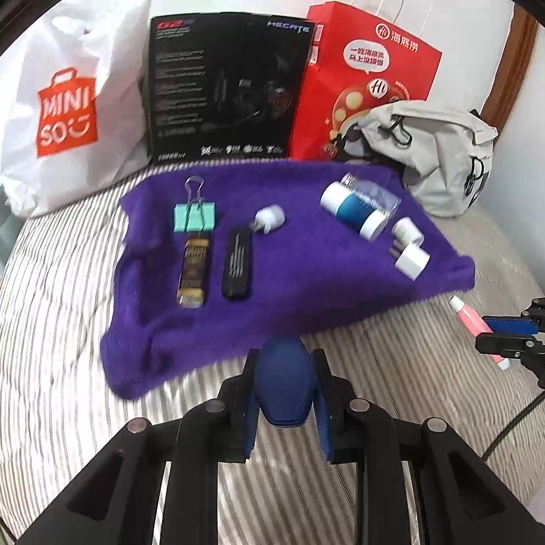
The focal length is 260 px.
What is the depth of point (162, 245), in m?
0.21
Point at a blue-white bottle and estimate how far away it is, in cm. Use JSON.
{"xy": [353, 207], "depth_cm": 26.7}
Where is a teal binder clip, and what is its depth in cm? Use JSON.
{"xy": [195, 216], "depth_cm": 24.3}
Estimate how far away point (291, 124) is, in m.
0.33
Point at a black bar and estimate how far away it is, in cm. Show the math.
Location: (239, 268)
Edge pixels: (224, 261), (252, 262)
Apparent size = √((252 − 224)² + (262 − 261)²) = 28 px
Physical size ≈ 2.5 cm
Depth = focal length × physical size / apparent size = 260 × 2.5 / 28 = 23.2 cm
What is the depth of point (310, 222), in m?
0.28
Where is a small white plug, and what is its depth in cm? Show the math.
Location: (269, 217)
Edge pixels: (252, 227), (284, 211)
Apparent size = √((284 − 252)² + (227 − 211)²) = 36 px
Physical size ≈ 3.7 cm
Depth = focal length × physical size / apparent size = 260 × 3.7 / 36 = 26.7 cm
